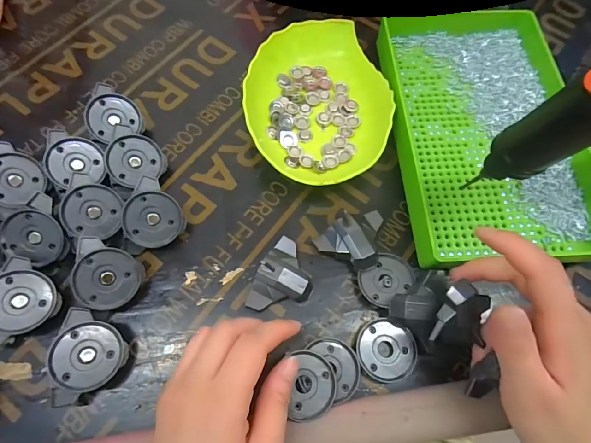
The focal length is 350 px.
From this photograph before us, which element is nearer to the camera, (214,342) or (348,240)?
(214,342)

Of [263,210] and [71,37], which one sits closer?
[263,210]

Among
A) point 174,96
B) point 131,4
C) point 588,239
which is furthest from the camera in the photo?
point 131,4

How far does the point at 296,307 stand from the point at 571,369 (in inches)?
6.40

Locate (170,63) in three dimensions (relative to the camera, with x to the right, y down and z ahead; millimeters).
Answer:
(-124, -157, 345)

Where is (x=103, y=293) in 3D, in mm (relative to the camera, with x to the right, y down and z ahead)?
(-135, 51, 246)

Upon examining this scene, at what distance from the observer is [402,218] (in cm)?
29.1

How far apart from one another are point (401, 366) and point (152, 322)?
0.592ft

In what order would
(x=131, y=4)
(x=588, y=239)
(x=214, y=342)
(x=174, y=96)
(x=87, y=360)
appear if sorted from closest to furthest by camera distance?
(x=214, y=342) → (x=87, y=360) → (x=588, y=239) → (x=174, y=96) → (x=131, y=4)

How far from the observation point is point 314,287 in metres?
0.267

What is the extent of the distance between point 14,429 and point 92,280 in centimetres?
10.4

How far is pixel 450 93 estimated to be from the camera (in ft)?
1.072

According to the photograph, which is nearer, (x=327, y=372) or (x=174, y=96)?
(x=327, y=372)

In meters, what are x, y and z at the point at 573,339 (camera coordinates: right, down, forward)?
(0.140, 0.059, 0.175)

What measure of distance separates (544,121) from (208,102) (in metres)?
0.266

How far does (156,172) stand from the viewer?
28.8cm

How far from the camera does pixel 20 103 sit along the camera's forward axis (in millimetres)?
325

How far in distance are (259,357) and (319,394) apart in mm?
62

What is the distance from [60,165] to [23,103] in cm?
10.9

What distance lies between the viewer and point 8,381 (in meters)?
0.238

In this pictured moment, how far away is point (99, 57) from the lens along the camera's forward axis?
34.1 cm

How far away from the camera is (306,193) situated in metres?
0.296

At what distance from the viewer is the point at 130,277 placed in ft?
0.833
